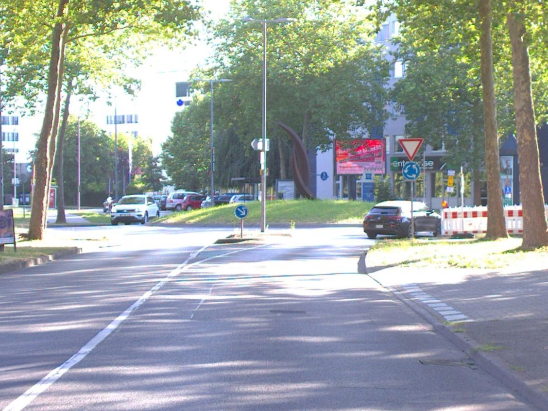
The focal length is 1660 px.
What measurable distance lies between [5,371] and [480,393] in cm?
406

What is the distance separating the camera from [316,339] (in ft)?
58.7

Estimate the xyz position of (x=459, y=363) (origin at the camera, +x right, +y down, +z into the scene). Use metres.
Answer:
(1.78, 1.51, 15.97)

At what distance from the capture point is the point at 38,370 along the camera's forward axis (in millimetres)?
14177

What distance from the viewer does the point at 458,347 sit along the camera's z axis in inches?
685

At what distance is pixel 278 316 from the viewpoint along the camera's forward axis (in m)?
20.9

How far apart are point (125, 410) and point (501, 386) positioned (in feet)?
12.4

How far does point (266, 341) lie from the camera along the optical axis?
17.5 metres

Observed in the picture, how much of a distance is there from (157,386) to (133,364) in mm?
1675

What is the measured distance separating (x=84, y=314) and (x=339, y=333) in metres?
3.79

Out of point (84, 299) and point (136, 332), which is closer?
point (136, 332)

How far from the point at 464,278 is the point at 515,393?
16.2m

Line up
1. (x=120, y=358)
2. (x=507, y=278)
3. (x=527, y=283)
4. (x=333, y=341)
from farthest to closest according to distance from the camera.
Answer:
(x=507, y=278) > (x=527, y=283) > (x=333, y=341) > (x=120, y=358)

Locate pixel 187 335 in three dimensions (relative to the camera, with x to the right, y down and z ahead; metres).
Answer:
(-0.94, 1.40, 17.93)

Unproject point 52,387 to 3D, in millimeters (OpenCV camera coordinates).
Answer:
(-1705, 1394, 12795)

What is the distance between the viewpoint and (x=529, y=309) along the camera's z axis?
69.9 feet

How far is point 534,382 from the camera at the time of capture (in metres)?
13.6

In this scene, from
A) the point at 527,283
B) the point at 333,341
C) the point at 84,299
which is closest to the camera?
the point at 333,341

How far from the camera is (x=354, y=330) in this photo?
19098 millimetres

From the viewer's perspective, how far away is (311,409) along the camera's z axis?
1192 centimetres

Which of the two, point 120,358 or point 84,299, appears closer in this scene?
point 120,358

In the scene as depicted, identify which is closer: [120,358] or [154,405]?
[154,405]

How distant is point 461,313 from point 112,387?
29.4ft
